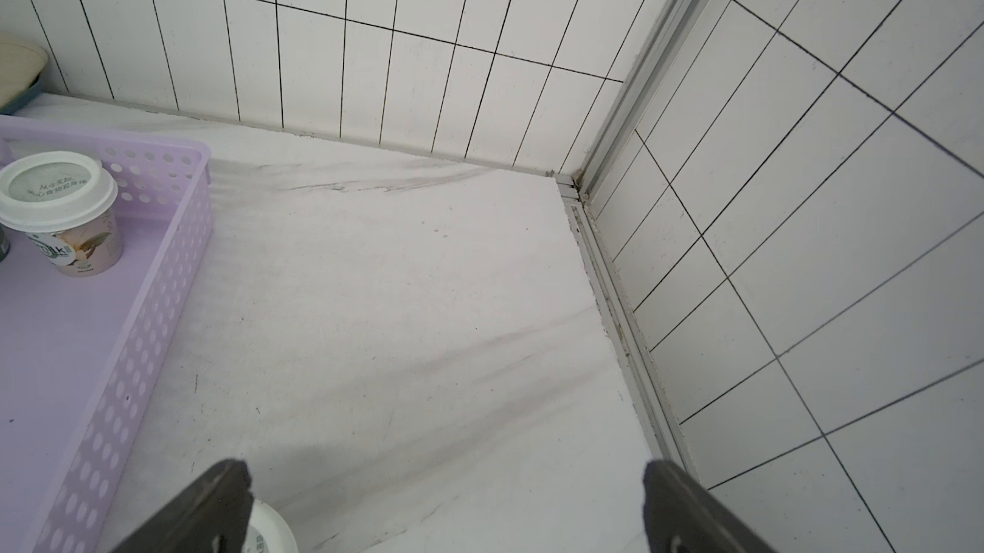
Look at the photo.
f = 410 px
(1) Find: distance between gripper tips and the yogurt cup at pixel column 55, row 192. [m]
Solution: 0.38 m
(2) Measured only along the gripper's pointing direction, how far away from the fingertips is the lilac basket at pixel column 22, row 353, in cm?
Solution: 17 cm
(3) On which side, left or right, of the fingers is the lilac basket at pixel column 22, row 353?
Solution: Left
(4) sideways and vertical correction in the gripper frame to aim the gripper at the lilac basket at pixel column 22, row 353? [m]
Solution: Left 0.31 m / down 0.11 m
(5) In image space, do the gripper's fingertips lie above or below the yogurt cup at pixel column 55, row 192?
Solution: Below
